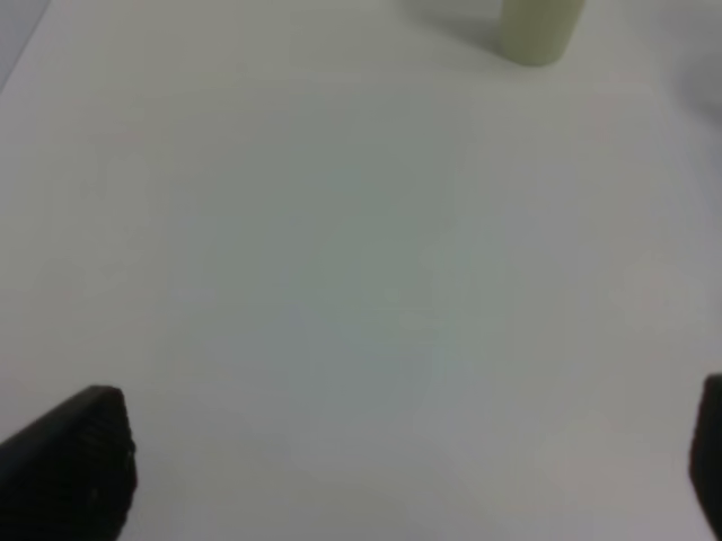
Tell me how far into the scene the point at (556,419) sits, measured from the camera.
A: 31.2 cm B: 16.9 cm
A
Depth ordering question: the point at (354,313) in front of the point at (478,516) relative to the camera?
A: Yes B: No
B
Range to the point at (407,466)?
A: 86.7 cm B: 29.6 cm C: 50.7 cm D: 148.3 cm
B
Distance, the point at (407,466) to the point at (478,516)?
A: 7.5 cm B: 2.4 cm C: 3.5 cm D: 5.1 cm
C
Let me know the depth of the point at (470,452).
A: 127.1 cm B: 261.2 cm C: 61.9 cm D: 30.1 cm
D
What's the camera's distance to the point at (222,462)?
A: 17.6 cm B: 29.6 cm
B
